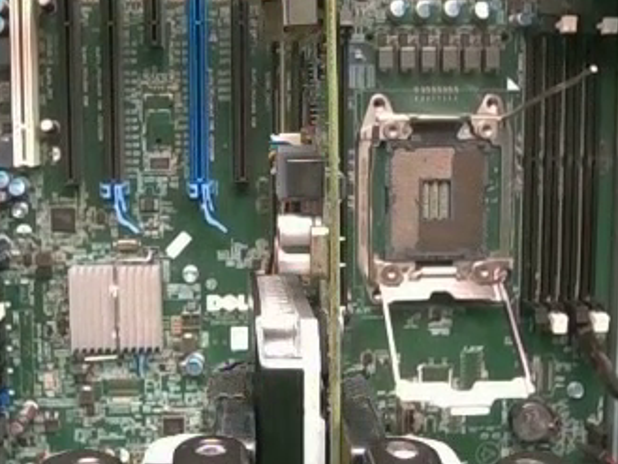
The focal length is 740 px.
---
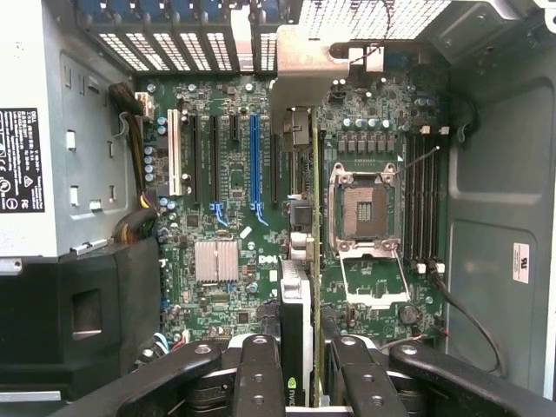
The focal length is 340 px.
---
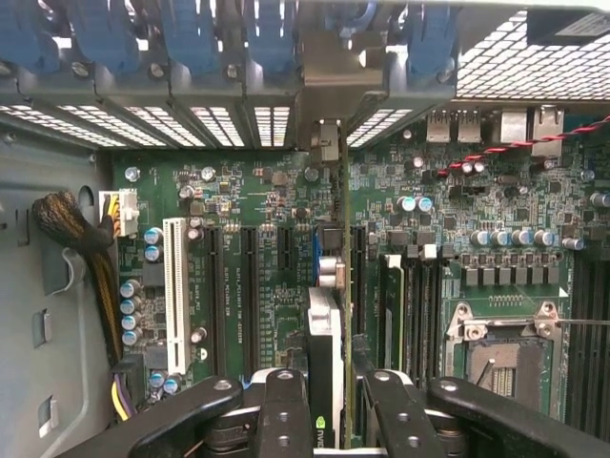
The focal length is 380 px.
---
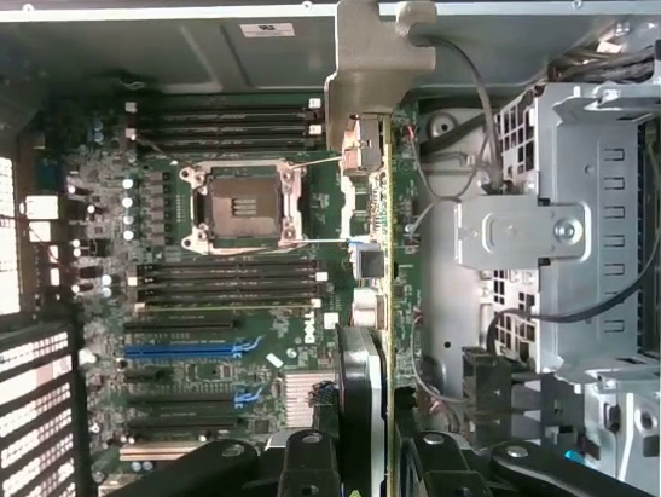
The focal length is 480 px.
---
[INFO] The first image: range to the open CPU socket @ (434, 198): 14.6 inches
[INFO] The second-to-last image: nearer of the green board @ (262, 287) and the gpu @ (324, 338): the gpu
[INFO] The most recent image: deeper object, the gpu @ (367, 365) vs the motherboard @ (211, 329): the motherboard
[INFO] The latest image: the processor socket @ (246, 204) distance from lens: 15.3 inches
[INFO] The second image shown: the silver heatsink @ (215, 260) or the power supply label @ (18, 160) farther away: the silver heatsink
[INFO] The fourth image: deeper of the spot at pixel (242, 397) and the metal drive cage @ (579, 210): the spot at pixel (242, 397)
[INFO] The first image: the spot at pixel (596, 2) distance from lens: 14.4 inches
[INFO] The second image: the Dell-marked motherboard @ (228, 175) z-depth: 14.1 inches
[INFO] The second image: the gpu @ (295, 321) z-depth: 4.9 inches
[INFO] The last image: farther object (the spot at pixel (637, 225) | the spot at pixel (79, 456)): the spot at pixel (79, 456)
